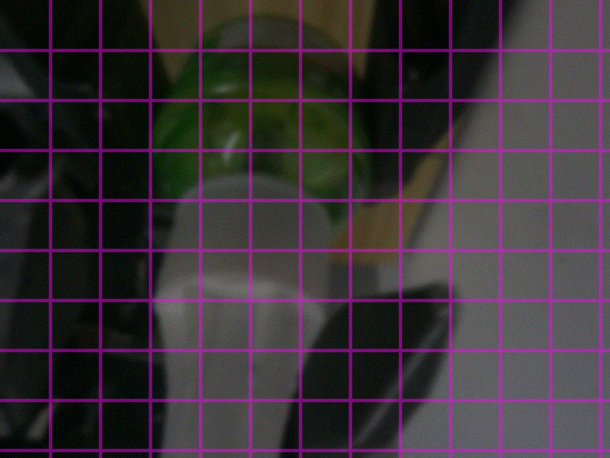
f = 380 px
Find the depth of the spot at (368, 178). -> It's about 7.0 cm away.
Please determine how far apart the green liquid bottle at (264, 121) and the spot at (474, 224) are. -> Looks like 34.1 cm.
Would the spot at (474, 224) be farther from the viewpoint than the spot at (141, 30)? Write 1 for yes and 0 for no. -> 1
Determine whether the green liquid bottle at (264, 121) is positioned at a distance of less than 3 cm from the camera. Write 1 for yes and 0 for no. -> 0
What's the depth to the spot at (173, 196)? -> Looks like 6.5 cm.
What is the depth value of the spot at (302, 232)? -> The camera is 5.7 cm from the spot at (302, 232).
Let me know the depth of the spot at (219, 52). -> The camera is 6.9 cm from the spot at (219, 52).
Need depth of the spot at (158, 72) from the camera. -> Around 7.1 cm.
